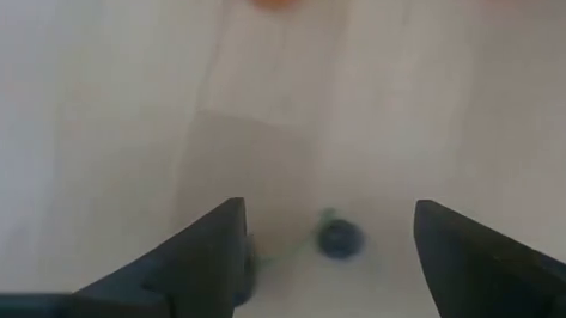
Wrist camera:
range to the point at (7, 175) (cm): 14.6
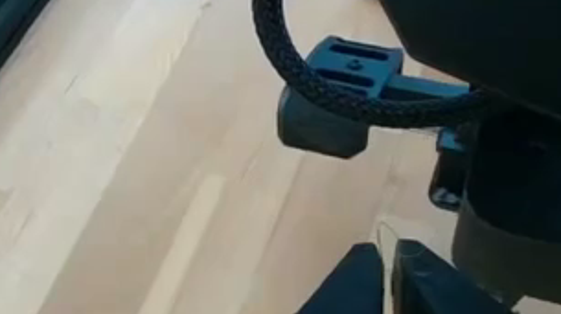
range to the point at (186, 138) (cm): 34.0
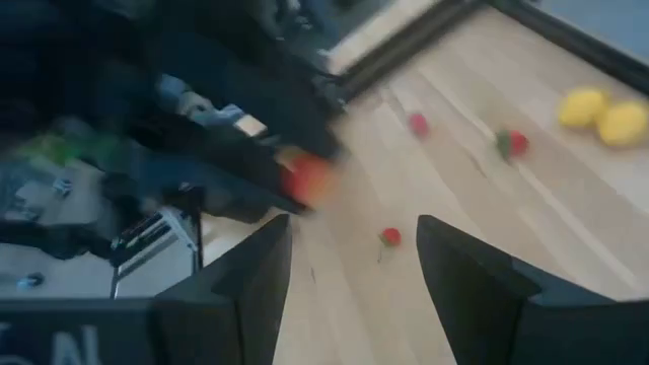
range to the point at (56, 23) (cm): 11.9
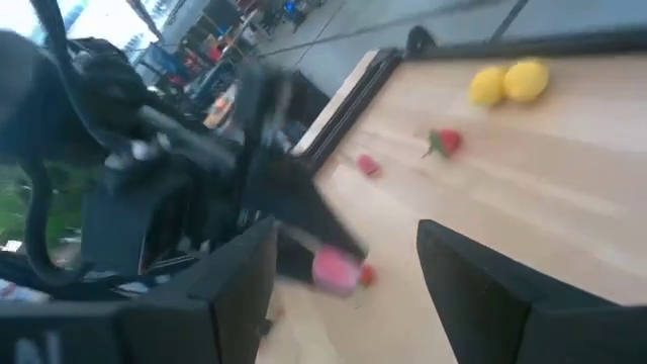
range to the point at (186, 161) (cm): 19.4
